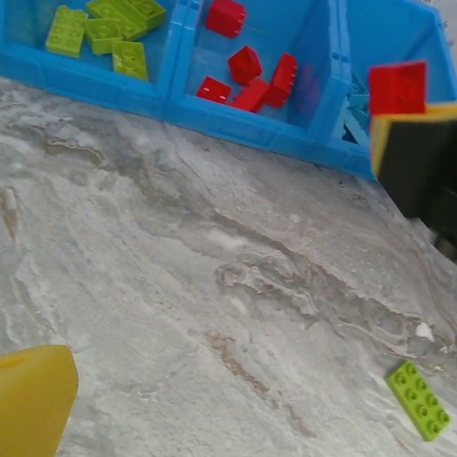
As a shutter curtain closes across the frame starting from the right, which is hidden last, the green brick at x=420, y=403 or the small lime brick at x=128, y=54? -> The small lime brick
Which side of the frame, right or left, would you cut away to lose the green brick at x=420, y=403 while keeping the small lime brick at x=128, y=54? -> Right
